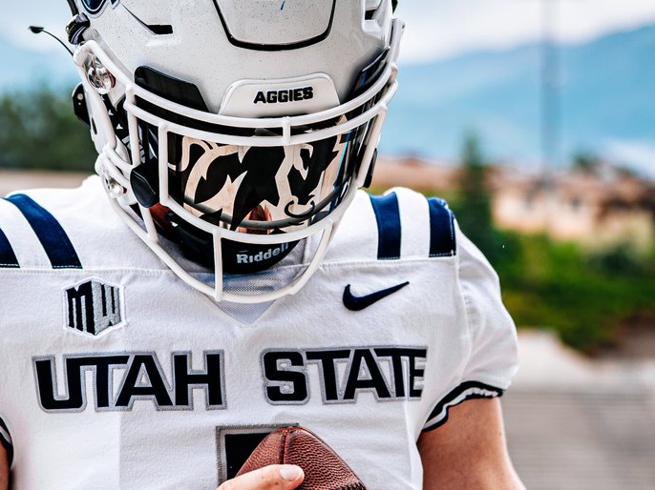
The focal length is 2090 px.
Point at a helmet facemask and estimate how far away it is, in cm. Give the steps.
Position in the image: (235, 170)
Opposite edges: (97, 168), (368, 173)
Size in the image = √((368 − 97)² + (173 − 168)²) = 271 px
Actual size ≈ 19.3 cm
Depth = focal length × actual size / size in the image = 2090 × 19.3 / 271 = 148.8 cm
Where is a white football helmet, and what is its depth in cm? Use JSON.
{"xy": [232, 49], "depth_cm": 146.8}
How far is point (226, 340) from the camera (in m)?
1.502
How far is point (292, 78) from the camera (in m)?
1.467
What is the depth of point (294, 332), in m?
1.525
